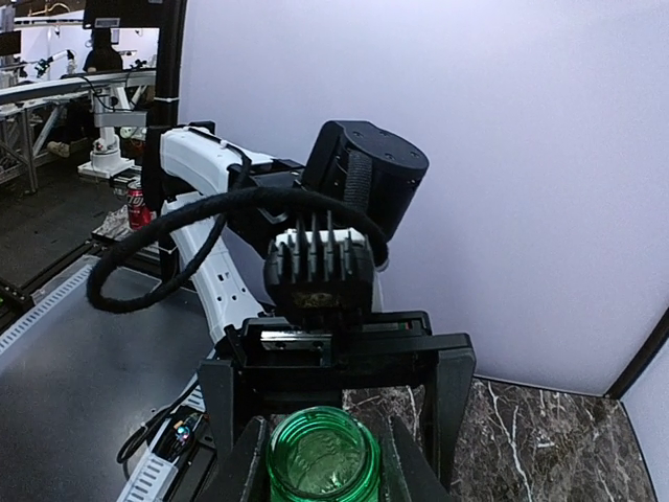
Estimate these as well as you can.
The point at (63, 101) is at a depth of 2.490 metres.
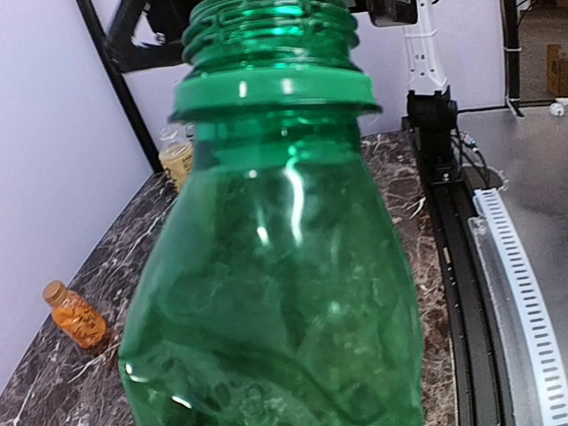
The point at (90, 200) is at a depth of 0.757 metres.
